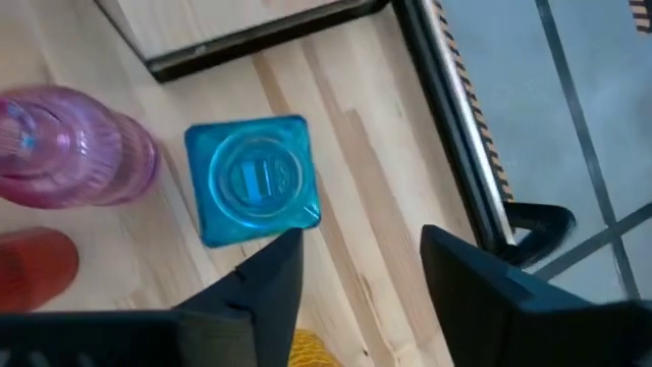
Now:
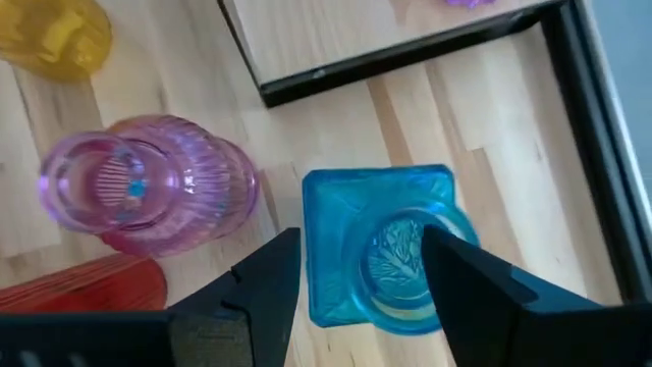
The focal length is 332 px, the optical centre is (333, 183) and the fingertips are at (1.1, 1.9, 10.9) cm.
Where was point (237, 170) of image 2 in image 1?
[131, 134]
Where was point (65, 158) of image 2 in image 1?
out of view
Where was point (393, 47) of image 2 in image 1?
[264, 24]
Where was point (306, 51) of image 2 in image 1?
[185, 30]
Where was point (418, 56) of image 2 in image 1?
[293, 33]
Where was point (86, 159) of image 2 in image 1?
out of view
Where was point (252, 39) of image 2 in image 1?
[133, 21]
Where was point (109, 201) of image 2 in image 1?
[2, 152]
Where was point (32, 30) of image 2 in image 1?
out of view
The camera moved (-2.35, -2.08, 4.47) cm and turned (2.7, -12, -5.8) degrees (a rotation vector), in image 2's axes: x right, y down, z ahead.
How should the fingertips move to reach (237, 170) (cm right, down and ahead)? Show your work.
Same point in image 1: (131, 134)
Lens distortion: small
Without the rotation = (131, 134) rotated by (-2.7, 12, 5.8) degrees = (222, 139)
Shift in y = 139 - 170 = -31 px
Pixels from centre = 139 - 183 = -44 px
Depth = (focal length * move down - pixels from centre * move ahead) / shift = (332 * (-2.08) - (-44) * 4.47) / (-31) = (-690.56 - (-196.68)) / (-31) = -493.88 / (-31) = 15.9 cm
Right of the camera = (x - centre x) * depth / focal length = (237 - 333) * 15.9 / 332 = -4.6 cm
Down from the camera = (y - centre y) * depth / focal length = (170 - 183) * 15.9 / 332 = -0.6 cm
From the fingertips = (right, down, depth) - fingertips = (-4.6, -0.6, 15.9) - (1.1, 1.9, 10.9) = (-5.7, -2.5, 5.0) cm
Between the fingers? no
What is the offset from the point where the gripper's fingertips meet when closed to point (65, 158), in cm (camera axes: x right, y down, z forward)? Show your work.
Same point in image 1: out of view, so can't triangulate
Depth by eye ~ 9.6 cm
Right of the camera = (x - centre x) * depth / focal length = (65 - 333) * 9.6 / 332 = -7.7 cm
Down from the camera = (y - centre y) * depth / focal length = (158 - 183) * 9.6 / 332 = -0.7 cm
From the fingertips = (right, down, depth) - fingertips = (-7.7, -0.7, 9.6) - (1.1, 1.9, 10.9) = (-8.8, -2.6, -1.3) cm
Between the fingers? no
